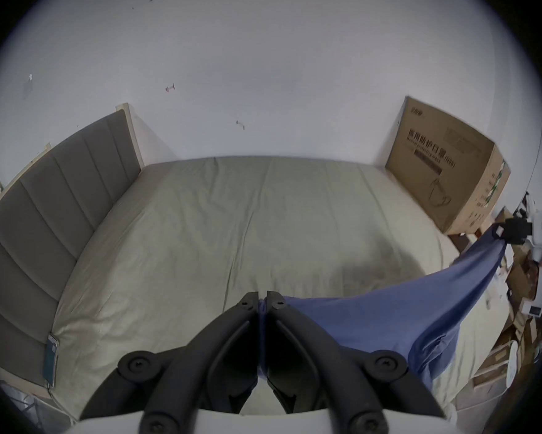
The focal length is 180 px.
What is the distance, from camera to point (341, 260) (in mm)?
435

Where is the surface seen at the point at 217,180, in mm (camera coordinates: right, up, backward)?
(-215, 147, -677)

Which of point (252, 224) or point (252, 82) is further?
point (252, 82)

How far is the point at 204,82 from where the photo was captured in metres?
0.599

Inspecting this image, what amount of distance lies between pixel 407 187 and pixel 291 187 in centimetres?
71.5

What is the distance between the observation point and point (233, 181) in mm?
676

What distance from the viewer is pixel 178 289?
342mm

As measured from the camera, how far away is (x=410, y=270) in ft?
1.356

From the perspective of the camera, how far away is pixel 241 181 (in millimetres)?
679

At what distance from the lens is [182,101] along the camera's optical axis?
64.1 cm

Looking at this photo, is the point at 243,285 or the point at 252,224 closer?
the point at 243,285

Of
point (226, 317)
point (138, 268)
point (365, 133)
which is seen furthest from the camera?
point (365, 133)

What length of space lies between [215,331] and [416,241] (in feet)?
2.350

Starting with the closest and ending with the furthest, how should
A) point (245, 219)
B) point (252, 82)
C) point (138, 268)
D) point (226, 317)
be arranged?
point (226, 317) → point (138, 268) → point (245, 219) → point (252, 82)

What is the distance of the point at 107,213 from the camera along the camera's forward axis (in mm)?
512

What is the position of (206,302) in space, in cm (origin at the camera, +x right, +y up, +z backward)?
(-13.8, -18.3, -33.1)

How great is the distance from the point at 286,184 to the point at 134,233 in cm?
57.5

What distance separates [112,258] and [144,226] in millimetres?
152

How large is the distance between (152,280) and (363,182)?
35.62 inches

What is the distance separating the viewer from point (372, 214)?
58.9 cm

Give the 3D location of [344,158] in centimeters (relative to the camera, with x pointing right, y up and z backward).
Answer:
(42.9, 33.9, -93.3)

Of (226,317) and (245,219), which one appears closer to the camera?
(226,317)

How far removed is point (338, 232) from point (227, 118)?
69.7 cm
